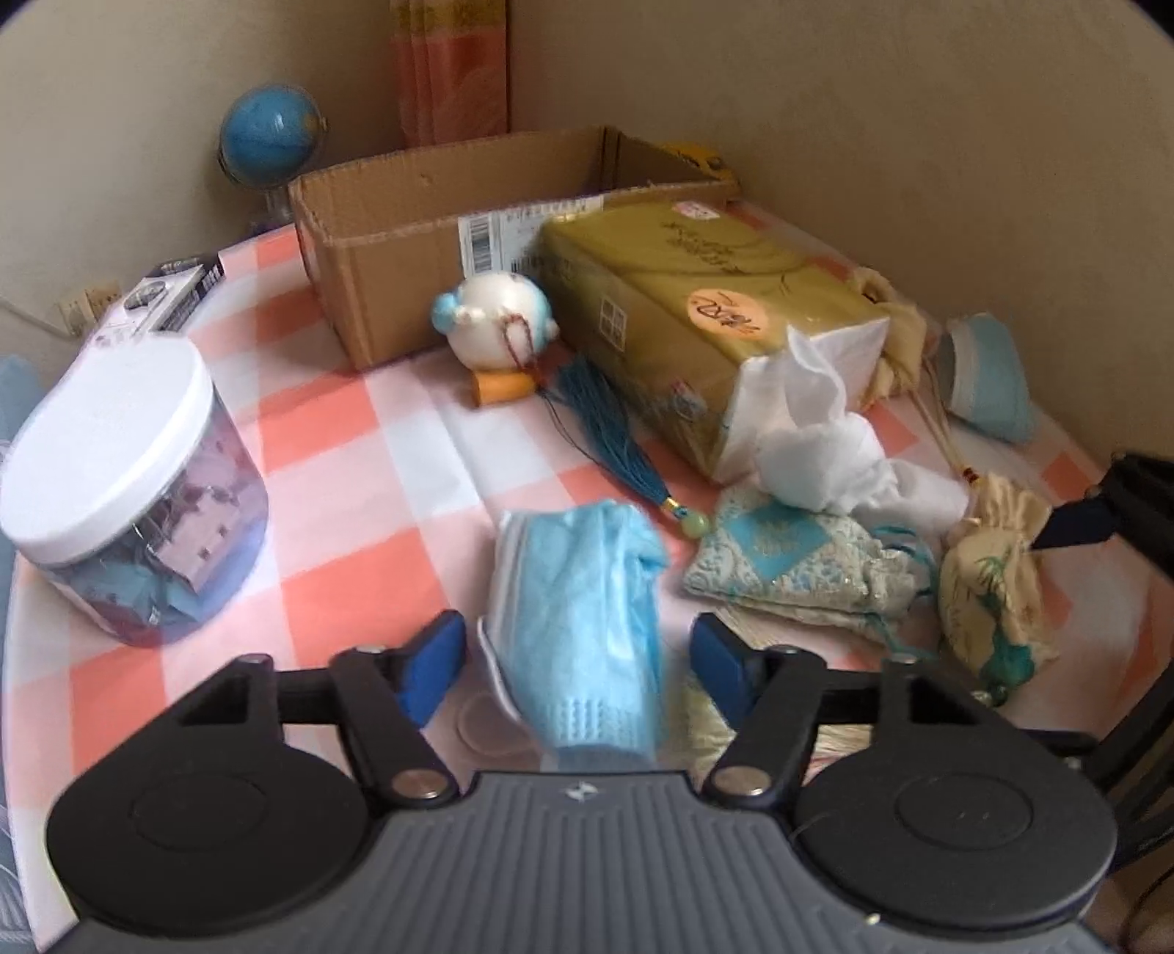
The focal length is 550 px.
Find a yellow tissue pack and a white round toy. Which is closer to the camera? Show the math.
Yellow tissue pack: pixel (696, 294), depth ≈ 18.5 cm
White round toy: pixel (496, 331), depth ≈ 21.3 cm
Comparison: 18.5 < 21.3
Closer to the camera: yellow tissue pack
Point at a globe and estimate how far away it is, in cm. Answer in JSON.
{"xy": [272, 140], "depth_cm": 70.8}
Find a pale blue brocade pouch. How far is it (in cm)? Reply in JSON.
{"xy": [799, 558], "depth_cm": 16.5}
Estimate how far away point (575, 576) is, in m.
0.140
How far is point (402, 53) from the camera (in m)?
0.662
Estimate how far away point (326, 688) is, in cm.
8.8
